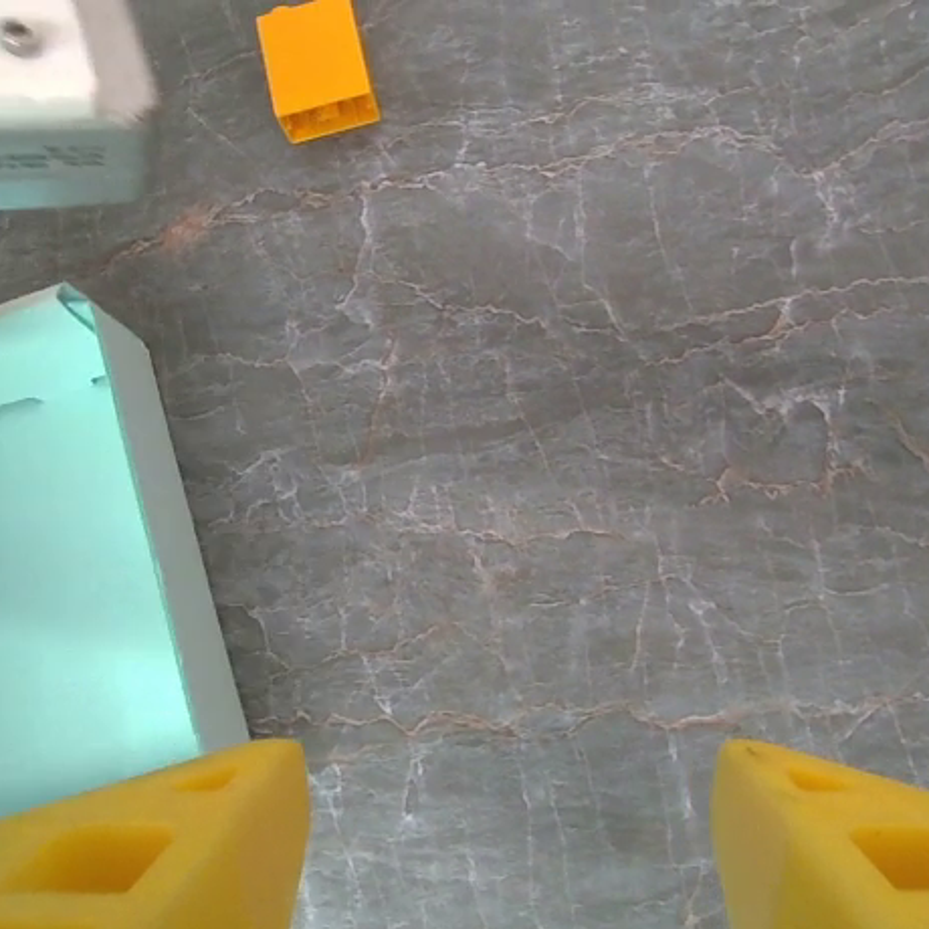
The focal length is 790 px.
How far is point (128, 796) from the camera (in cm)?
7.5
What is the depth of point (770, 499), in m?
0.233
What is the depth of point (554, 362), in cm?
24.5
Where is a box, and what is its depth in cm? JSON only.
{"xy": [15, 606], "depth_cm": 24.3}
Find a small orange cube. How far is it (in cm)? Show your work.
Position in the image: (314, 69)
Opposite edges: (267, 80), (363, 57)
Size in the image = sqrt((363 - 267)^2 + (80 - 57)^2) = 99 px
Actual size ≈ 3.2 cm
Distance from the camera = focal length * actual size / size in the image = 790 * 3.2 / 99 = 25.5 cm
